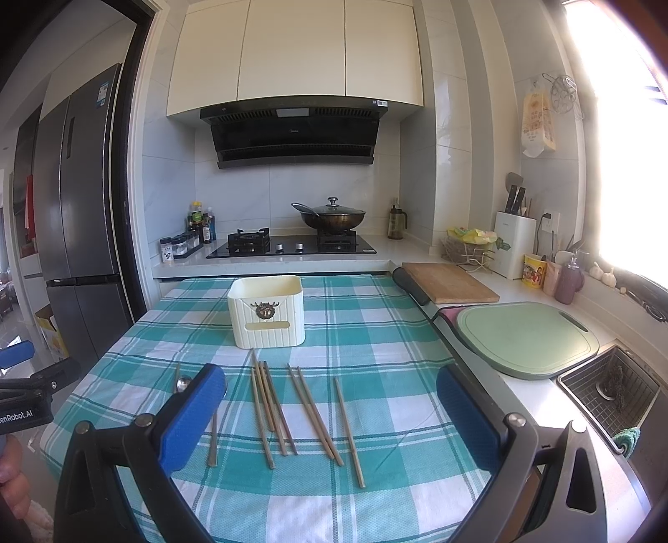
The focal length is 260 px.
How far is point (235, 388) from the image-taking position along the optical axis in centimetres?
43.2

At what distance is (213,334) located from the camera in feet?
1.966

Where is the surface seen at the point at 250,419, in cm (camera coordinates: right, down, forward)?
(-12.8, 21.1, 36.4)

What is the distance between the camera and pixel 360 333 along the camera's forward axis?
623 mm

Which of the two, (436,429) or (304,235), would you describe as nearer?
(436,429)

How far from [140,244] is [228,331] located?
2.135 feet

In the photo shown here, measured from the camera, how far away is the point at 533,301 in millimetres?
594

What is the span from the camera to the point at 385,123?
4.301 ft

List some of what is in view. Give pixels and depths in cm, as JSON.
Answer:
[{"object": "loose chopsticks", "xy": [272, 409], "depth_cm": 38.2}]

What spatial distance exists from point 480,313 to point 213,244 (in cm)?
130.2

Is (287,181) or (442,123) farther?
(287,181)

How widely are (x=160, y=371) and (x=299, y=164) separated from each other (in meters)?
1.316

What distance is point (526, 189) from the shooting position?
787mm

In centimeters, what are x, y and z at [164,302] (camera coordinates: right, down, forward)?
(-57.7, 4.6, 76.2)

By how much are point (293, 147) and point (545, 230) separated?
126.2cm

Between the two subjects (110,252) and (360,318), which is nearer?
(360,318)

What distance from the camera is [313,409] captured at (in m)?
0.393

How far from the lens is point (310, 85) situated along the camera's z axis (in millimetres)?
894
